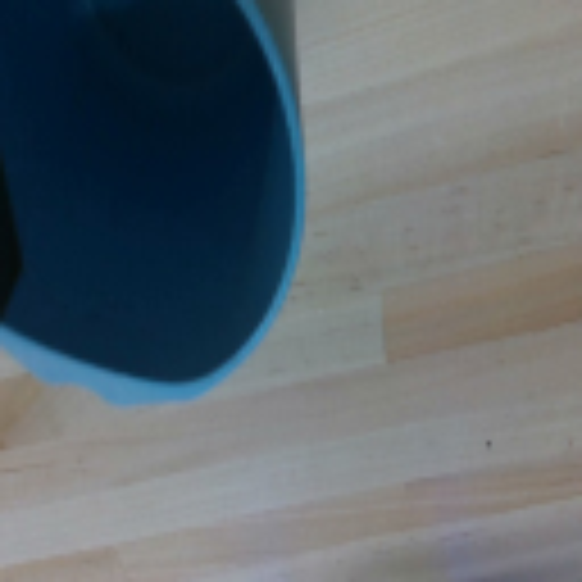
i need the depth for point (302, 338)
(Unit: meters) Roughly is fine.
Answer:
0.28 meters.
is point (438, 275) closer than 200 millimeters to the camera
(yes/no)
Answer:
No.
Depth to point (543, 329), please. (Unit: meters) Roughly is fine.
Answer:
0.28 meters.
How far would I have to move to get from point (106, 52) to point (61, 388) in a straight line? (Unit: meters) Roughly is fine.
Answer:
0.14 meters.
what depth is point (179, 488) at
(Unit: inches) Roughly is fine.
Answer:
13 inches.
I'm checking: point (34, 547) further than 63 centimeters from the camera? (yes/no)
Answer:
No.
